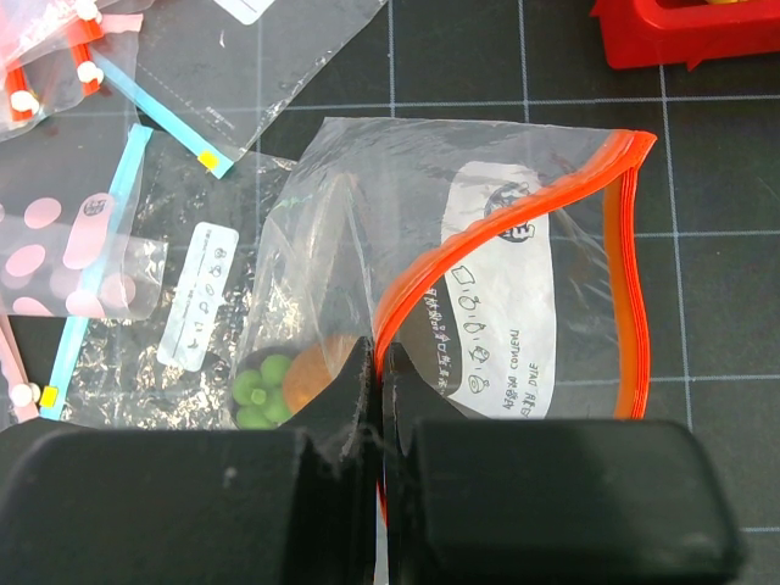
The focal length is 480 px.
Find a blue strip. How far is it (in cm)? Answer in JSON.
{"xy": [150, 106], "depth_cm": 36.4}
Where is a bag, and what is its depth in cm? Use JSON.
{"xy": [155, 372], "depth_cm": 34.7}
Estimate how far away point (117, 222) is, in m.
0.343
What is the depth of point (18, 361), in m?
0.346
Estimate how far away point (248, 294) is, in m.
0.353
